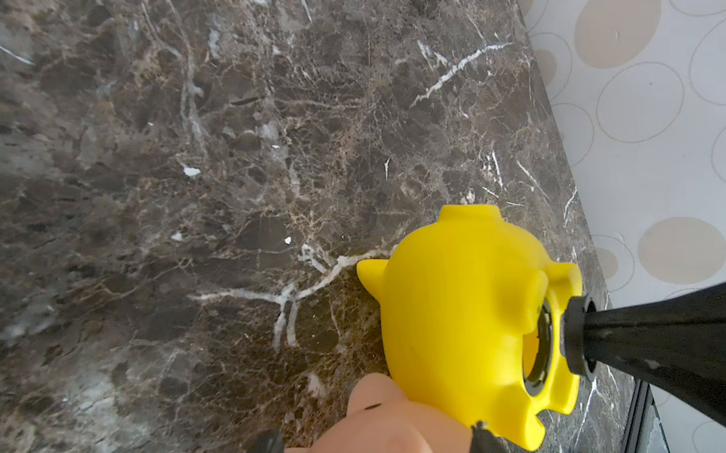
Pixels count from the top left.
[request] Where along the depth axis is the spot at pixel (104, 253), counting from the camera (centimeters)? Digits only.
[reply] 14.0
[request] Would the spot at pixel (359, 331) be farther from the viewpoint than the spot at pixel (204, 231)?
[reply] Yes
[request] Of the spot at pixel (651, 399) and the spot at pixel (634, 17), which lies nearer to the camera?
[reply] spot at pixel (634, 17)
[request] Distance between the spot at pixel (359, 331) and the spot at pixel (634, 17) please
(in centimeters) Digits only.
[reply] 58.7
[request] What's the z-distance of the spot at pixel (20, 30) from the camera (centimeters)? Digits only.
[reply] 14.3
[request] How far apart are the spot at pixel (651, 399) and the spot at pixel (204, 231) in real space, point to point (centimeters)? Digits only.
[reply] 77.3
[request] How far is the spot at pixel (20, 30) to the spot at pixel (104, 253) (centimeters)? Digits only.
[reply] 8.7
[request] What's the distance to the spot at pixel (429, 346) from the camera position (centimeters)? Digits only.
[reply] 15.5
